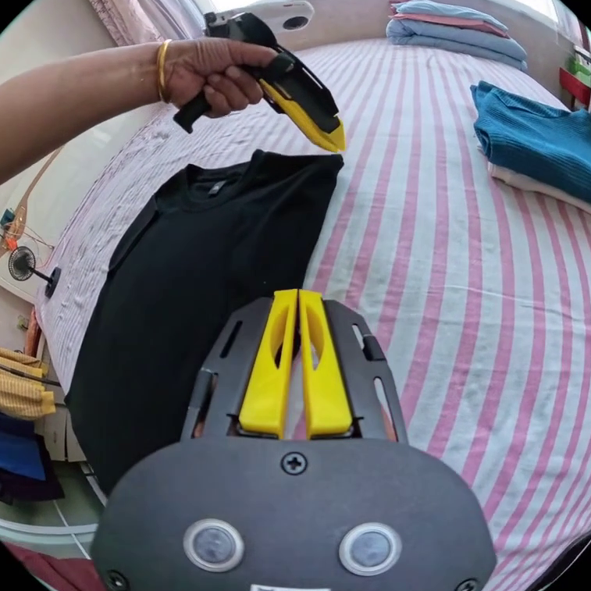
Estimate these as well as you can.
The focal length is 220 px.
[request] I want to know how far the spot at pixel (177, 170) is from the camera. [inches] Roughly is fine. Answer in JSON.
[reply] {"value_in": 26}
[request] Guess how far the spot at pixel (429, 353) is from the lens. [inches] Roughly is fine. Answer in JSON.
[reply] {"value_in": 8}
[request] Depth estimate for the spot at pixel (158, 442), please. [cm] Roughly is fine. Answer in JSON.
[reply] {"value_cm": 26}
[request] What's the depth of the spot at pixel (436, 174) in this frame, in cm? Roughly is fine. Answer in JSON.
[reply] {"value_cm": 27}
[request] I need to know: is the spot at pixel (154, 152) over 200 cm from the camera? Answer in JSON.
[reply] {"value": false}
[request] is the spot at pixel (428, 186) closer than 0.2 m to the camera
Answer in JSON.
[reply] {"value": false}
